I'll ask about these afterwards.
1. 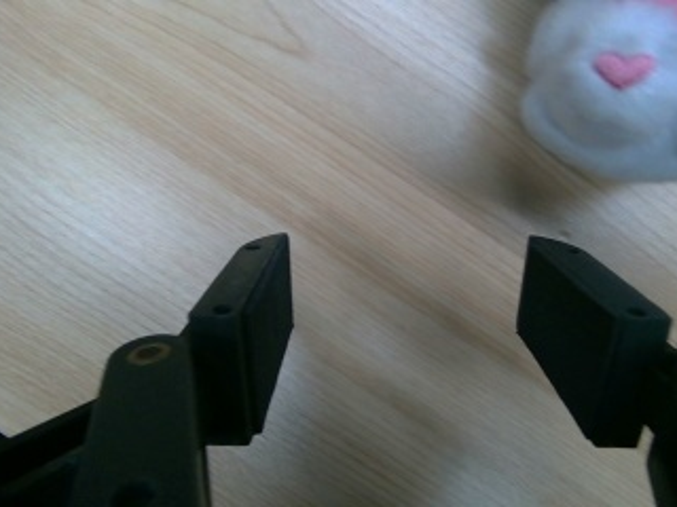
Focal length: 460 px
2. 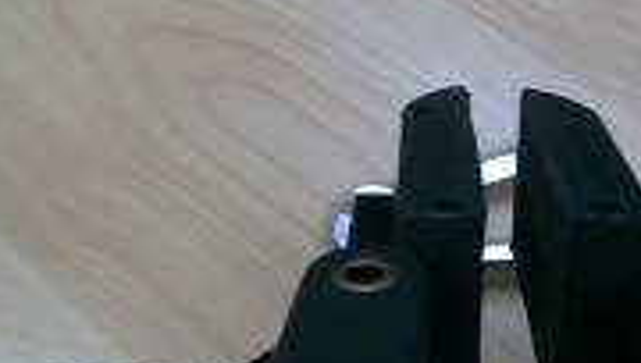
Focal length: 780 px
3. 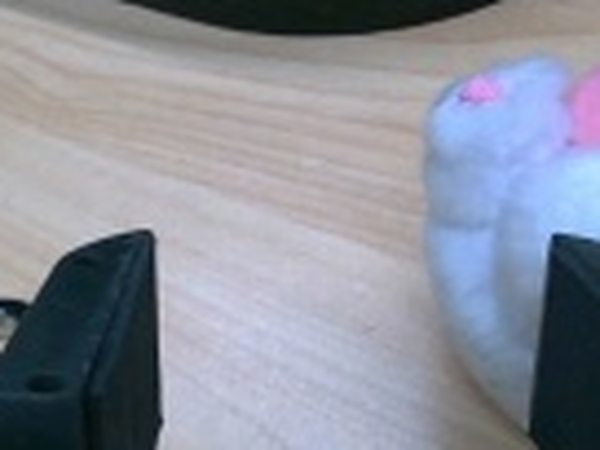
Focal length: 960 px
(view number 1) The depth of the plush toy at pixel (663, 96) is 7 cm.
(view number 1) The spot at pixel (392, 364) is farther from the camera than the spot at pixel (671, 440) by 6 cm.
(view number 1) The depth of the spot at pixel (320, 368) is 13 cm.
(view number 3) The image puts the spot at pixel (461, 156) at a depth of 14 cm.
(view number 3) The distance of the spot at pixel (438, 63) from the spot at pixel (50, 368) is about 16 cm.
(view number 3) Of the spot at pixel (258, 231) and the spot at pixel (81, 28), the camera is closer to the spot at pixel (258, 231).
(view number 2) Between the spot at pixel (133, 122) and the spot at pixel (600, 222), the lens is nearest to the spot at pixel (600, 222).
